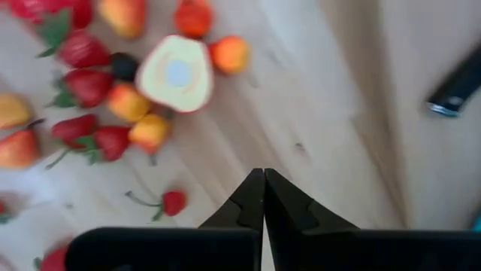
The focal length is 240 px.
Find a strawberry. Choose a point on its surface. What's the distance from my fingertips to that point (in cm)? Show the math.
Where the fingertips would meet: at (265, 178), depth ≈ 10.9 cm
Strawberry: at (84, 86), depth ≈ 18.8 cm
Forward = object depth − fingertip depth = 18.8 − 10.9 = 7.9 cm
Right of the fingertips ≈ -13.3 cm
Down from the fingertips ≈ -5.8 cm
Straight-line distance = √(forward² + right² + down²) = √(7.9² + (-13.3)² + (-5.8)²) = 16.5 cm
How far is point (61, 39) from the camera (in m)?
0.177
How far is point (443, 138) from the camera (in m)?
0.186
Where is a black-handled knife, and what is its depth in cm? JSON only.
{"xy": [446, 102], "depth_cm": 16.8}
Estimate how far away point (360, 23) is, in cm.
20.8
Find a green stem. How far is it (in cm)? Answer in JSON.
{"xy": [49, 165], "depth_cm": 22.7}
